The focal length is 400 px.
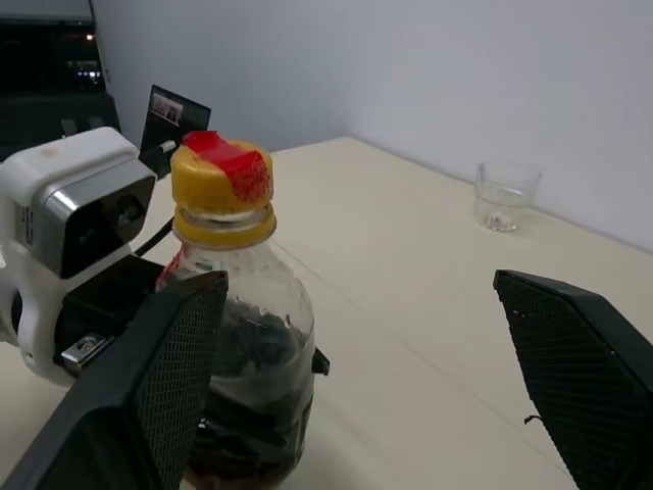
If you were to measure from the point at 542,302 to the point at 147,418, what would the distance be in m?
0.077

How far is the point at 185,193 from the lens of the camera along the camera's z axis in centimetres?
10.8

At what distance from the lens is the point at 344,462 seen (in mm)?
259

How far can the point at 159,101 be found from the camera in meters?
0.855

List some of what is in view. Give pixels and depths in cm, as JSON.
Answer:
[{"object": "drink", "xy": [250, 404], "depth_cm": 14.0}, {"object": "yellow cap", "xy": [220, 180], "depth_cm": 10.5}]

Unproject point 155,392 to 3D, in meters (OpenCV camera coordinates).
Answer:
(-0.026, 0.023, 0.063)

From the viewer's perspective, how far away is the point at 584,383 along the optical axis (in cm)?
6.9

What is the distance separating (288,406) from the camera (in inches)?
5.90

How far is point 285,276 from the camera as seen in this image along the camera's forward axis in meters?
0.138

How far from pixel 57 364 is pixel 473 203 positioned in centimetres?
53.9

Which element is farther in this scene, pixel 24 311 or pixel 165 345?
pixel 24 311

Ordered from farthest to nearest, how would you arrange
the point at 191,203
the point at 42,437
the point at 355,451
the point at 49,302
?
the point at 355,451
the point at 49,302
the point at 191,203
the point at 42,437

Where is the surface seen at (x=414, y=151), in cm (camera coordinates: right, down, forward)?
(17.5, -18.1, 77.0)

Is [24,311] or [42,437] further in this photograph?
[24,311]

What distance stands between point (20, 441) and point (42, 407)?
25mm

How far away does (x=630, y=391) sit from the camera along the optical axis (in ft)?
0.196

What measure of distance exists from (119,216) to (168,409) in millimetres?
103

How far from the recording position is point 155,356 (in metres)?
0.063
